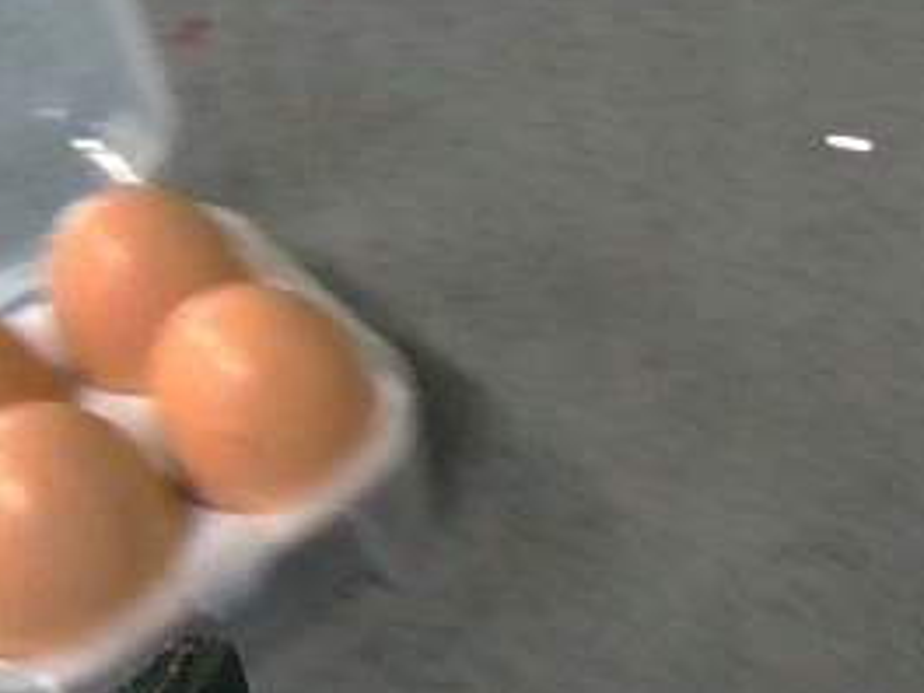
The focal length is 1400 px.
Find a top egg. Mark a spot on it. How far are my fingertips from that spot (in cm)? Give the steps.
Where the fingertips would meet: at (780, 677), depth: about 10.0 cm
Top egg: at (134, 250), depth: about 28.4 cm
Forward = object depth - fingertip depth = 28.4 - 10.0 = 18.4 cm
Right of the fingertips: about -11.8 cm
Down from the fingertips: about -4.6 cm
Straight-line distance = sqrt(forward^2 + right^2 + down^2) = sqrt(18.4^2 + (-11.8)^2 + (-4.6)^2) = 22.3 cm
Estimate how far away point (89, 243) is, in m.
0.28
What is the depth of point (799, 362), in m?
0.33
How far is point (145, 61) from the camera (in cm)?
30.4
